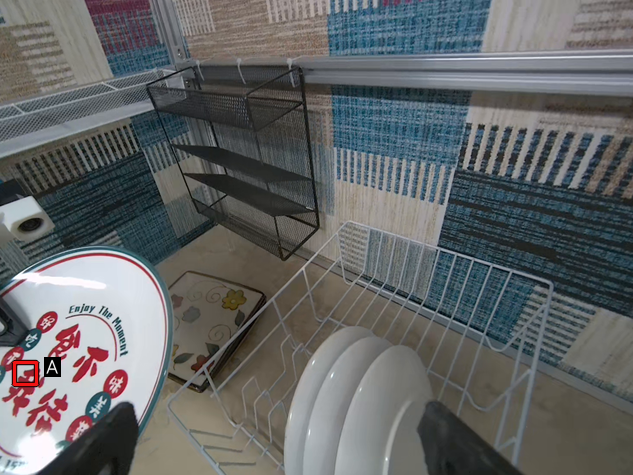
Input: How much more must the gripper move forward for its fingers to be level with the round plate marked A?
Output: 10.3 centimeters.
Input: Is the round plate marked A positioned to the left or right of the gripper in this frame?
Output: Left.
